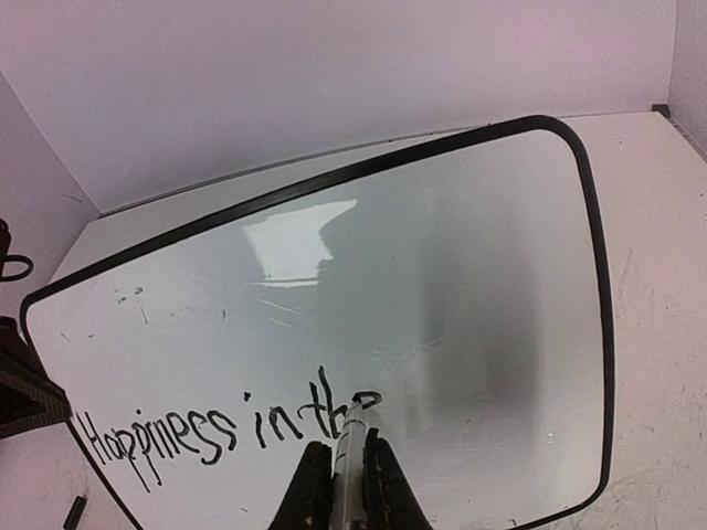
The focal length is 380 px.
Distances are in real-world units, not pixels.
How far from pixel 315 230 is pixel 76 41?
680 mm

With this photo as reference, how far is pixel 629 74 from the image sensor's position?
403 mm

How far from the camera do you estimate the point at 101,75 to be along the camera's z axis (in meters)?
0.53

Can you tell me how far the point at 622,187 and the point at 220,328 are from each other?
1.359 feet

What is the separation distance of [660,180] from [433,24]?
1.125 ft

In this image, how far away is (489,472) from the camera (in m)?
0.16

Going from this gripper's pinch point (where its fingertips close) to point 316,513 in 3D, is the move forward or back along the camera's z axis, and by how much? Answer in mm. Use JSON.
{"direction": "back", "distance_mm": 33}

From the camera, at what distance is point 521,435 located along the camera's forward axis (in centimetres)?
15.2

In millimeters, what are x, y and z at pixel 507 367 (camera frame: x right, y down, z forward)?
(68, 41, 146)

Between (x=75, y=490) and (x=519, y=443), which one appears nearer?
(x=519, y=443)

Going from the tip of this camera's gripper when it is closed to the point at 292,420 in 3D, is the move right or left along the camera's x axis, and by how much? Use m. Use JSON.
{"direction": "left", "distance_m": 0.026}

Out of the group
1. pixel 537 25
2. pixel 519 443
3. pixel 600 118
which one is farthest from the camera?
pixel 600 118

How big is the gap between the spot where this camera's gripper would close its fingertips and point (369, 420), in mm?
65

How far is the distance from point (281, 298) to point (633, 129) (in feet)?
1.69

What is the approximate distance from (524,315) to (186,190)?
0.70m

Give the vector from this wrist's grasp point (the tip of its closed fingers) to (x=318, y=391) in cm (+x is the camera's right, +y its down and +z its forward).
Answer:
(-1.4, 0.1, 6.3)

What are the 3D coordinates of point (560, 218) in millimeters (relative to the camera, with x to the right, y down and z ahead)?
(83, -19, 131)

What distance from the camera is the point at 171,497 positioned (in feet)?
0.60

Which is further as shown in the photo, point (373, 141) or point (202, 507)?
point (373, 141)

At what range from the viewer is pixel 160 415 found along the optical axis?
168 mm

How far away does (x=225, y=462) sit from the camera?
0.17 metres

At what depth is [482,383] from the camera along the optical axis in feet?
0.49

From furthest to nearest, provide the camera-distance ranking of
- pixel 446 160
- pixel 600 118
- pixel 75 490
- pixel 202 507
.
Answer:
1. pixel 600 118
2. pixel 75 490
3. pixel 202 507
4. pixel 446 160

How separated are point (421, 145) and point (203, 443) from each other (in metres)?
0.17

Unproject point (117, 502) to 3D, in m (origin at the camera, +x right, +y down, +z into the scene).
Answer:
(-0.153, 0.158, 0.191)

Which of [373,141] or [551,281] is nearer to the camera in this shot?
[551,281]

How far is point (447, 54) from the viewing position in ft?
1.49
